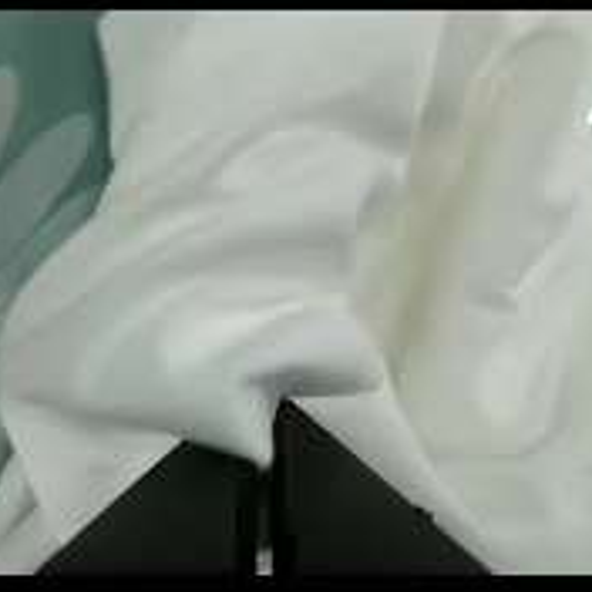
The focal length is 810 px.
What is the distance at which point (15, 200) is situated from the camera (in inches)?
6.08

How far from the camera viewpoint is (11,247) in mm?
159

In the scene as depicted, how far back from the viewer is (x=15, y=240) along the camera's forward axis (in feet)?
0.522

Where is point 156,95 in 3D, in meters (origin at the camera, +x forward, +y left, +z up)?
(0.148, 0.026, 0.037)

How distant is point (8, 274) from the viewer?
16.2cm

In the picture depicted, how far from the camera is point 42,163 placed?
155 millimetres

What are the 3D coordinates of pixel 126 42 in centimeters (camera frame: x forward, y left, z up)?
(14.8, 3.1, 4.7)

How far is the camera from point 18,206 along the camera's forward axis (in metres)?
0.156

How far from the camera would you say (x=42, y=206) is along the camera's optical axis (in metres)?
0.160

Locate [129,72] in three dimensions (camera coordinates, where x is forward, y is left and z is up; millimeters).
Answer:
(149, 31, 41)

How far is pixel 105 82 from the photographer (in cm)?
15.6

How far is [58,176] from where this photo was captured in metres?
0.160
